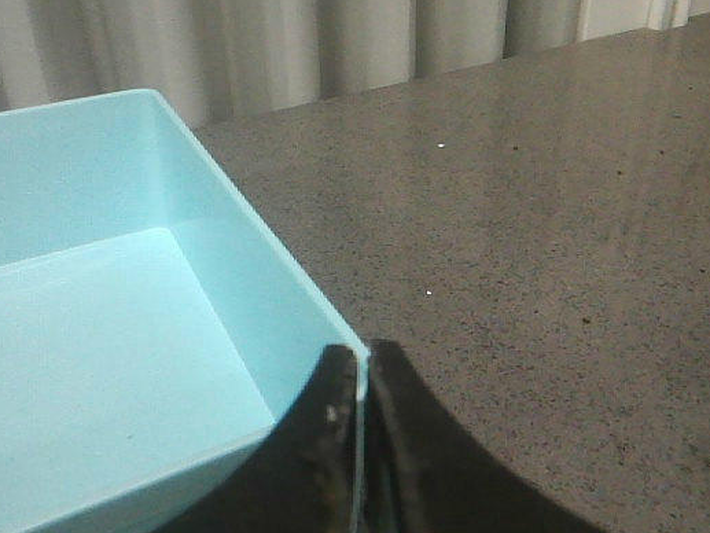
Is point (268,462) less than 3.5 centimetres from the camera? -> No
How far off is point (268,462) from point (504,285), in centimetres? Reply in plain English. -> About 36.4 centimetres.
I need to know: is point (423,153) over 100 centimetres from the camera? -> No
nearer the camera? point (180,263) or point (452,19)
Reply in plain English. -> Point (180,263) is nearer.
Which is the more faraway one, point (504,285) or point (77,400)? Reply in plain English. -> The more distant is point (504,285).
